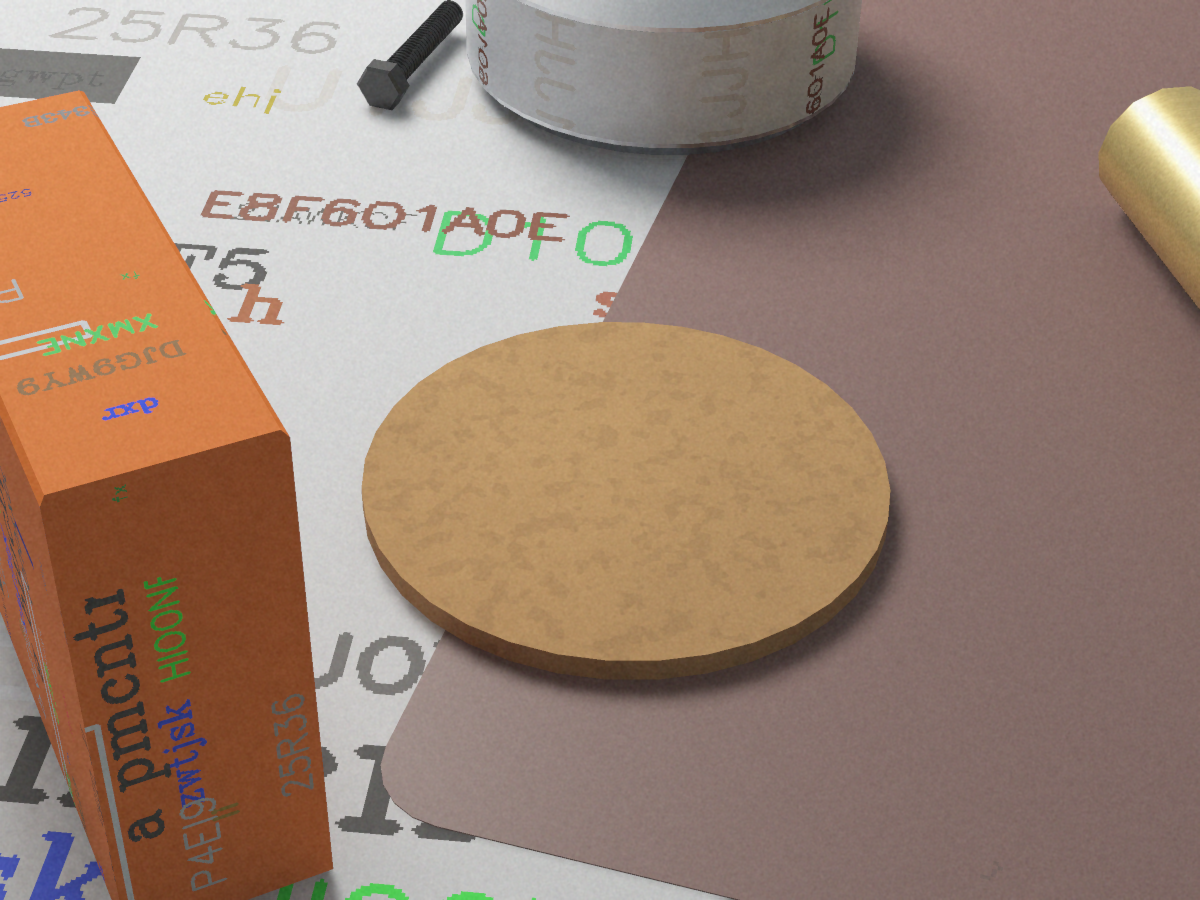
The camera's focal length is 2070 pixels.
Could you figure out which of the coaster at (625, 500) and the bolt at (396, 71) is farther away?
the bolt

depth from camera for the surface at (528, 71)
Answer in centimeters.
about 42.2 cm

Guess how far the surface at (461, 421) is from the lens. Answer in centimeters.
about 35.1 cm

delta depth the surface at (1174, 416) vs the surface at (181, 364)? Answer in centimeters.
about 11.9 cm

